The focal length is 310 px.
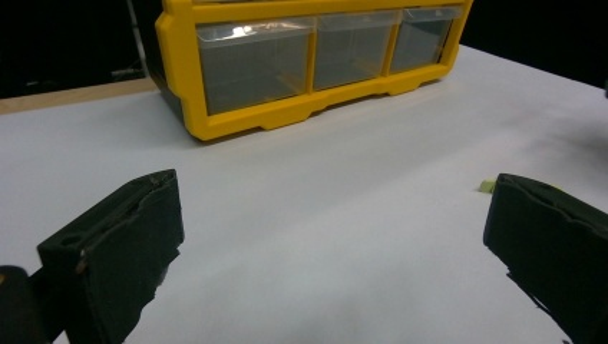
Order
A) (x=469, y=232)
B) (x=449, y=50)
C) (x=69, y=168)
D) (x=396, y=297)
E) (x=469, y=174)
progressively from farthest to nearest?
(x=449, y=50)
(x=469, y=174)
(x=69, y=168)
(x=469, y=232)
(x=396, y=297)

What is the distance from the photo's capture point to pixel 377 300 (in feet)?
0.613

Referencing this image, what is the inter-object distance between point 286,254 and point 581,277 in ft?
0.536

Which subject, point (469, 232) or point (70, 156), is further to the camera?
point (70, 156)

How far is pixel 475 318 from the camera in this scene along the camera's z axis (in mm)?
181

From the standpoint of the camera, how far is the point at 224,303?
0.179m

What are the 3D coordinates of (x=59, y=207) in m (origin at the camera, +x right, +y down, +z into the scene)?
(-0.181, 0.026, 0.229)

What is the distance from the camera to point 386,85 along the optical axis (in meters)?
0.403

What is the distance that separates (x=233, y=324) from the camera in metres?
0.170

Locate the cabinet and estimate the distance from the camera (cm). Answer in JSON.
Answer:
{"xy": [301, 65], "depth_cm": 32.5}

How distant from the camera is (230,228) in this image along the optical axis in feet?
0.734

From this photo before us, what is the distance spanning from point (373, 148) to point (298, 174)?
9.0 cm

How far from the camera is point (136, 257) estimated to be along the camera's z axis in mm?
69

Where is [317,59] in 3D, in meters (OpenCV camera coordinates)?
(0.014, -0.121, 0.334)

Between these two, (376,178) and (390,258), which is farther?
(376,178)

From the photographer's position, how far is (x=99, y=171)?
264mm

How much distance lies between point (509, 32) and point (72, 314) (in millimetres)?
1124

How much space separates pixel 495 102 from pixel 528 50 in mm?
610
